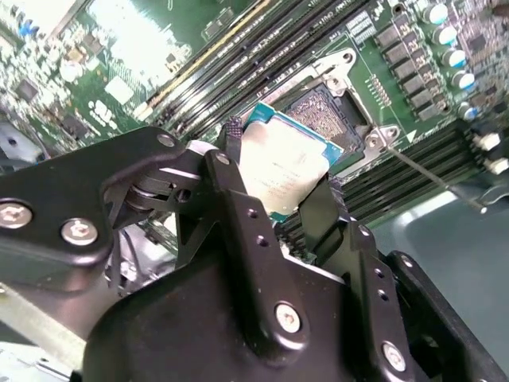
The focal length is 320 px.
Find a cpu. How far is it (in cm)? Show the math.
Location: (289, 169)
Opposite edges: (243, 131), (313, 188)
Size in the image = √((313 - 243)² + (188 - 131)²) = 90 px
True size ≈ 4.3 cm
Distance = focal length × true size / size in the image = 320 × 4.3 / 90 = 15.3 cm
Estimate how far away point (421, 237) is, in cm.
21.1
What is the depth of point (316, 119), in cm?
18.9
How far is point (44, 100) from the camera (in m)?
0.193
